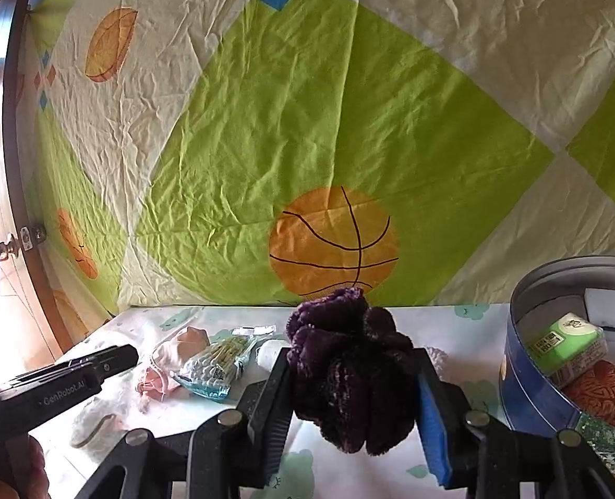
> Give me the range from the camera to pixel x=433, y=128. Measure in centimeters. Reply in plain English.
Roughly 26.2 centimetres from the viewpoint.
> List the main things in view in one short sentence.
A black gripper, a fluffy dark purple item, a shiny plastic packet, a round blue container with a green box in it, and a green and cream sheet with basketballs are in view.
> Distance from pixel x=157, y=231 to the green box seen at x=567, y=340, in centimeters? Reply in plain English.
Around 48.1 centimetres, point to point.
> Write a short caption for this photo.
Gripper holding a fluffy dark purple item
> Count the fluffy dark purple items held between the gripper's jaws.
Just one
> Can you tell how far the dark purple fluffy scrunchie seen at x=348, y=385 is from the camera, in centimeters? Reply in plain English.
Approximately 9.4 centimetres.
